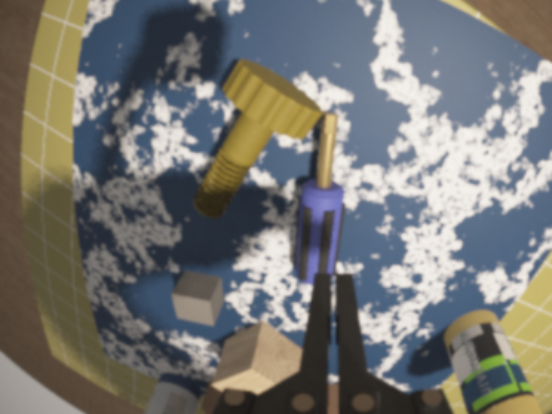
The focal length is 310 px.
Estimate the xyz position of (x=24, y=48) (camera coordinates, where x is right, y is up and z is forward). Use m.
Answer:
(-1.280, 0.731, 1.070)

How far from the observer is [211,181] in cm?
16.4

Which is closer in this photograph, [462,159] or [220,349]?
[462,159]

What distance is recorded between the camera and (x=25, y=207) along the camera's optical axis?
0.252m

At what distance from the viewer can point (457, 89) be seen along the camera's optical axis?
147mm

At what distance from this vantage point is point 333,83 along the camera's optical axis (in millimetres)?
160

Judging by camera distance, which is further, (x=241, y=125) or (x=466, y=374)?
(x=466, y=374)

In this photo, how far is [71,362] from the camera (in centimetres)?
38.8

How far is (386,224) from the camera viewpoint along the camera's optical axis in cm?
19.2

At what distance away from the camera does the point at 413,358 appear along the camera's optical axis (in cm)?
24.8

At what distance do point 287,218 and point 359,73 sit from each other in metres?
0.100

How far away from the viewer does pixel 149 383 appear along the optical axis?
1.152ft

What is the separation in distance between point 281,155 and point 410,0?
4.55 inches

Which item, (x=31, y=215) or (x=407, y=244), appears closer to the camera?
(x=407, y=244)

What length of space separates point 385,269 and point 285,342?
0.353 feet

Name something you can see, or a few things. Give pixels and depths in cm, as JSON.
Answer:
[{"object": "block", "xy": [198, 297], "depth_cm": 21.3}, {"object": "bottle", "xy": [497, 398], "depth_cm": 14.2}, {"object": "screwdriver", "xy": [319, 212], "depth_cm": 16.7}, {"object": "bolt", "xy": [250, 132], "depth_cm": 14.6}]

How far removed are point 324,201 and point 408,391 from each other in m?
0.255

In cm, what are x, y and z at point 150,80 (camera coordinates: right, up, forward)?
(-8.1, 7.7, 17.6)
